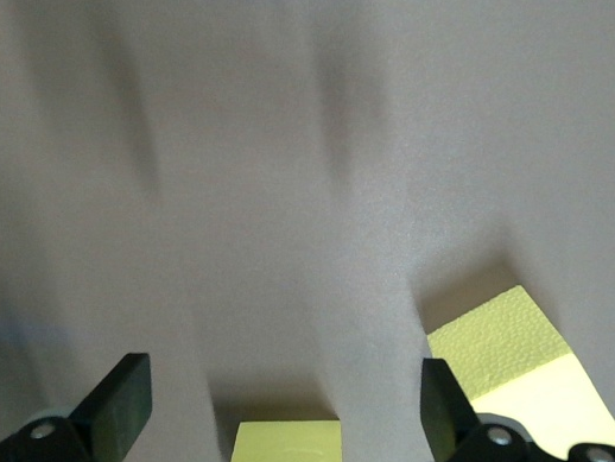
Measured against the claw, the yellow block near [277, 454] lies left.
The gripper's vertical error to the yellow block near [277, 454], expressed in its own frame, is 3.5 in down.
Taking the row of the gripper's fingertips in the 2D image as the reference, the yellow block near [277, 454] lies below it.
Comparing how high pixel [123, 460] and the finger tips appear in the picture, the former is lower.
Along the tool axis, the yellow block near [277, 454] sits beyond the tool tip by 3.7 in.
